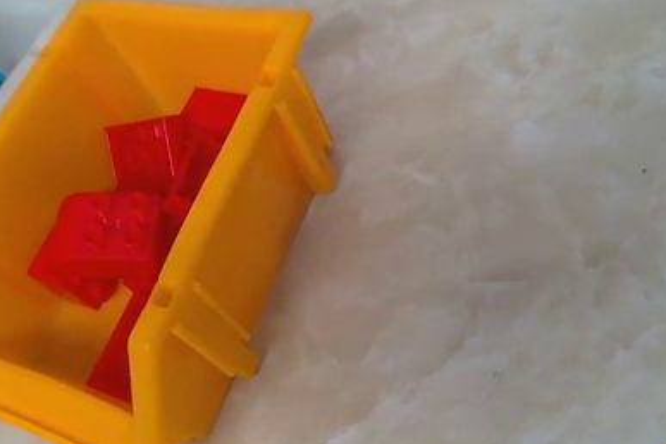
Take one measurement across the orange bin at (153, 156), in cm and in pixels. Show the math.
True size ≈ 18.2 cm
Opposite edges: (26, 429), (223, 9)
Size in pixels = √((223 − 26)² + (429 − 9)²) = 464 px
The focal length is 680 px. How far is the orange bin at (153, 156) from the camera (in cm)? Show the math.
Depth = focal length × true size ÷ size in pixels = 680 × 18.2 ÷ 464 = 26.7 cm
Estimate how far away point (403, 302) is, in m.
0.27
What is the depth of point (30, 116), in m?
0.28
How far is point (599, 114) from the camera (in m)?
0.29
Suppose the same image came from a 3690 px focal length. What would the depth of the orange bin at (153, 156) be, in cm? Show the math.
Depth = focal length × true size ÷ size in pixels = 3690 × 18.2 ÷ 464 = 144.7 cm
